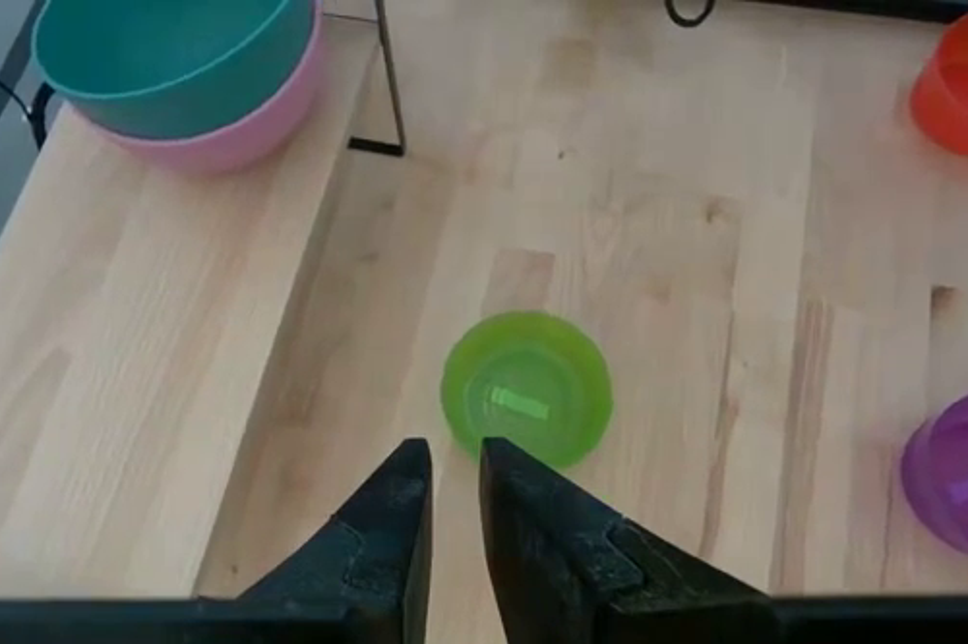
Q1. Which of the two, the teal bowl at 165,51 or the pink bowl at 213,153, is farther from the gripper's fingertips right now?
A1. teal bowl

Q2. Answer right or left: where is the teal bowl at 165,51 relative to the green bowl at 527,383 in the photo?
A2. left

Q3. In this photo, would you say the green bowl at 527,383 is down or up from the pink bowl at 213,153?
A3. down

